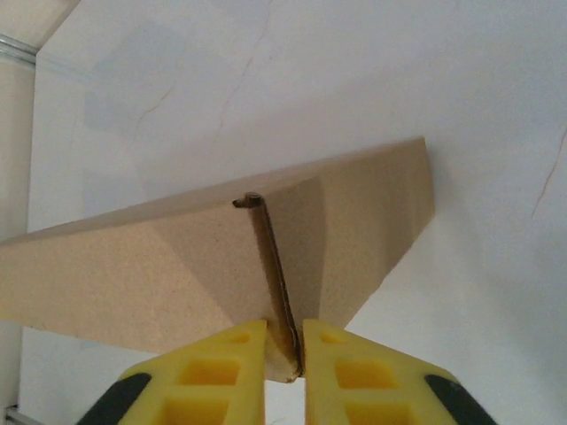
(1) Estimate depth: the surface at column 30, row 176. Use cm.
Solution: 68.5
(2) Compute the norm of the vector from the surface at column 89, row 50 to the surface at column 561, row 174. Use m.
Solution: 0.649
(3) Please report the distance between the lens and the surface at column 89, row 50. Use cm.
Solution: 56.5
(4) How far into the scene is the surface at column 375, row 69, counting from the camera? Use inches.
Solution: 9.8
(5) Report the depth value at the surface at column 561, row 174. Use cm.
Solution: 17.8
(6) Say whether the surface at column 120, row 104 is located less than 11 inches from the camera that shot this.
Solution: No
